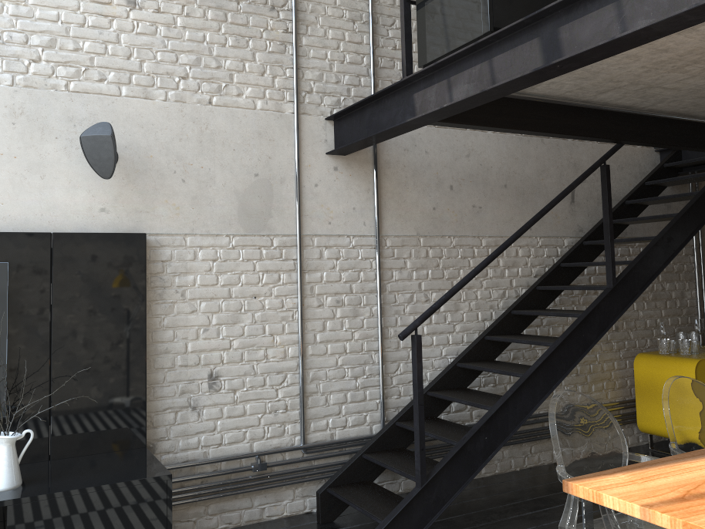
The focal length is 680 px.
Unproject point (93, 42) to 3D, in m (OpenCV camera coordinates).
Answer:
(-1.46, -1.25, 3.80)

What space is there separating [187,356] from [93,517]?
3.59ft

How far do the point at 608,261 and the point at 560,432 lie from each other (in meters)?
1.90

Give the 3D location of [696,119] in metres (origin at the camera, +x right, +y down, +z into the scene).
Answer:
(2.31, -0.97, 4.52)

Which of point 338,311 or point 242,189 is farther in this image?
point 338,311

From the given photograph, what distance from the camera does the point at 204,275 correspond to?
4.06 metres

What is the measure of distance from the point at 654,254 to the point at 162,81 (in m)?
3.35

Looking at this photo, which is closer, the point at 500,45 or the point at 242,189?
the point at 500,45

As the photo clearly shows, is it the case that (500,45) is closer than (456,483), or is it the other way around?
(500,45)

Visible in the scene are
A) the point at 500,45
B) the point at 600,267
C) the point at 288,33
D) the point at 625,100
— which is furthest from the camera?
the point at 600,267

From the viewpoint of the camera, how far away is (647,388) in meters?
5.44

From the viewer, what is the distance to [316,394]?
4.38 meters

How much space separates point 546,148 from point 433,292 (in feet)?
5.15

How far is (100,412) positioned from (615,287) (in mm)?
3151

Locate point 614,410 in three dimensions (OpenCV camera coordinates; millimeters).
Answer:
(2102, 1170, 5543)

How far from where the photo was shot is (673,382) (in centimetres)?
319

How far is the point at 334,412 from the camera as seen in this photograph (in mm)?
4430

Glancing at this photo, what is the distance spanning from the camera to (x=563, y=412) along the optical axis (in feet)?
9.33

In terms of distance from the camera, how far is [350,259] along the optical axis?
452 centimetres

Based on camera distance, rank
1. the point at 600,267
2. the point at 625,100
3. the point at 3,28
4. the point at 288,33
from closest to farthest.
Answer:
the point at 3,28 < the point at 625,100 < the point at 288,33 < the point at 600,267

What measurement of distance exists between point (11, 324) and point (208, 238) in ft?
3.73

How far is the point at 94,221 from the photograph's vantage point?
3.78 meters

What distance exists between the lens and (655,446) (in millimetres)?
5691
